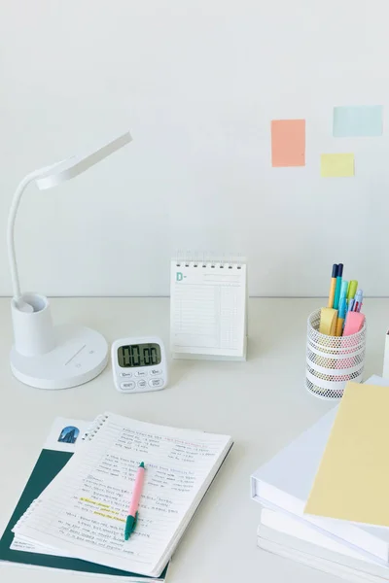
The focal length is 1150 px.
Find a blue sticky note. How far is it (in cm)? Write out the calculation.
Pixel: (358, 120)
Opposite edges: (334, 122), (381, 119)
Size in the image = √((381 − 334)² + (122 − 119)²) = 47 px
Real size ≈ 6.8 cm
Distance from the camera = focal length × real size / size in the image = 1150 × 6.8 / 47 = 166.4 cm
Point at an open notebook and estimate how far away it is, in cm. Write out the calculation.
Pixel: (109, 493)
Opposite edges: (25, 539), (229, 438)
Size in the image = √((229 − 25)² + (539 − 438)²) = 228 px
Real size ≈ 26.7 cm
Distance from the camera = focal length × real size / size in the image = 1150 × 26.7 / 228 = 134.7 cm
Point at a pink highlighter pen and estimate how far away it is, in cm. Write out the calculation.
Pixel: (134, 501)
Opposite edges: (126, 539), (142, 462)
Size in the image = √((142 − 126)² + (539 − 462)²) = 79 px
Real size ≈ 9.1 cm
Distance from the camera = focal length × real size / size in the image = 1150 × 9.1 / 79 = 132.5 cm
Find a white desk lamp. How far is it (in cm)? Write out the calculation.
Pixel: (34, 313)
Opposite edges: (48, 387), (61, 161)
Size in the image = √((61 − 48)² + (387 − 161)²) = 226 px
Real size ≈ 31.0 cm
Distance from the camera = focal length × real size / size in the image = 1150 × 31.0 / 226 = 157.7 cm
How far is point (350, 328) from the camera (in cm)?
149.9
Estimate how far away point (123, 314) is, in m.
1.737
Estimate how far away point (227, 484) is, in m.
1.379
